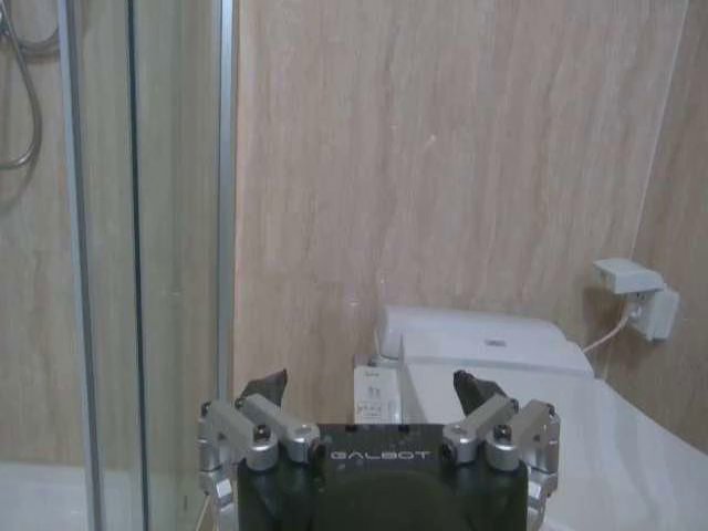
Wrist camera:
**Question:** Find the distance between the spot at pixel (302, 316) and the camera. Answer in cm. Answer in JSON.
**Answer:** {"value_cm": 94.3}

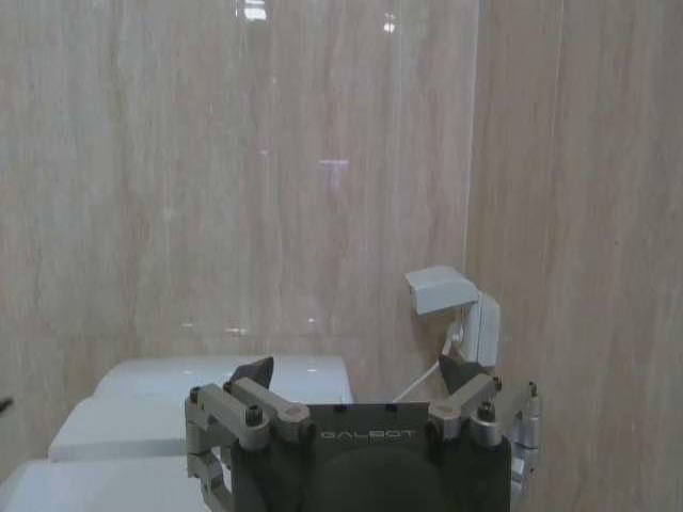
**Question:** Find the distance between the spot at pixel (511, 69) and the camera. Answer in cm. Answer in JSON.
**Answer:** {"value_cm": 59.7}

